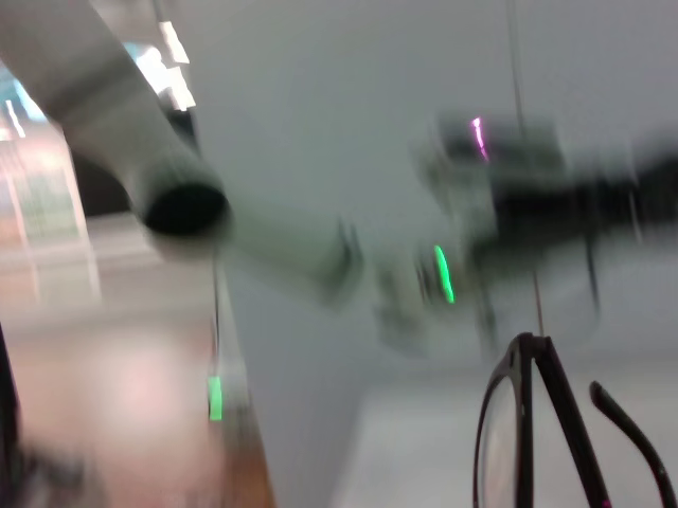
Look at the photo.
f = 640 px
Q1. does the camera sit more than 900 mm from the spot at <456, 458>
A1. Nope.

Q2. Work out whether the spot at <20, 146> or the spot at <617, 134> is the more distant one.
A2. The spot at <20, 146>, it's more distant.

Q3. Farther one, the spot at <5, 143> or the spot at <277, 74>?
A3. It's the spot at <5, 143>.

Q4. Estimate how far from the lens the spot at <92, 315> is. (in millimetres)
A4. The camera is 3375 mm from the spot at <92, 315>.

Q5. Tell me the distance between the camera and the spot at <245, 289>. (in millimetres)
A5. It's about 799 mm away.

